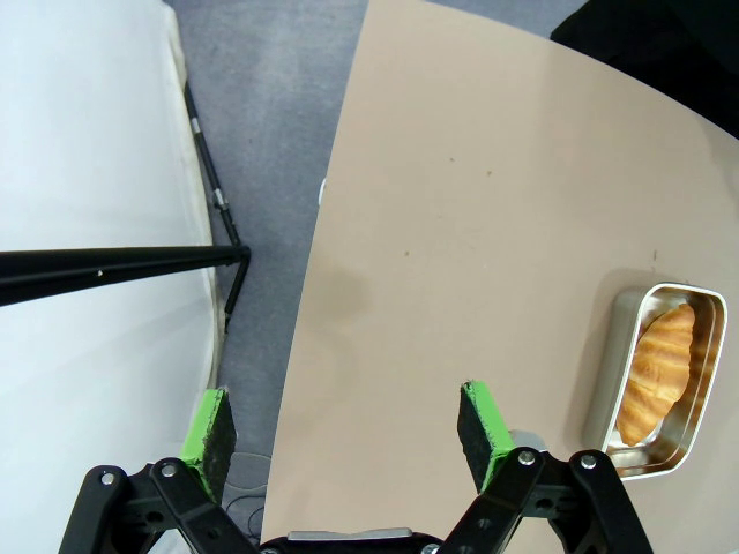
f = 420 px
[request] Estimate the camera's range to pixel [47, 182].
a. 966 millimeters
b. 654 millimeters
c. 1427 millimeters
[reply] b
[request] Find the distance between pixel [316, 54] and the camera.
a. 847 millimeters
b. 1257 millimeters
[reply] b
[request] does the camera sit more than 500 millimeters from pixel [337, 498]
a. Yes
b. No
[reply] b
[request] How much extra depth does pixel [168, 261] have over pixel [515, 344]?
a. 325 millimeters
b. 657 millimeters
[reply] a
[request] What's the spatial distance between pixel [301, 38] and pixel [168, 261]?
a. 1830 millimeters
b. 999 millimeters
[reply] b
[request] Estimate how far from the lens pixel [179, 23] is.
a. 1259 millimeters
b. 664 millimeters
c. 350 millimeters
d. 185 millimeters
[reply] a
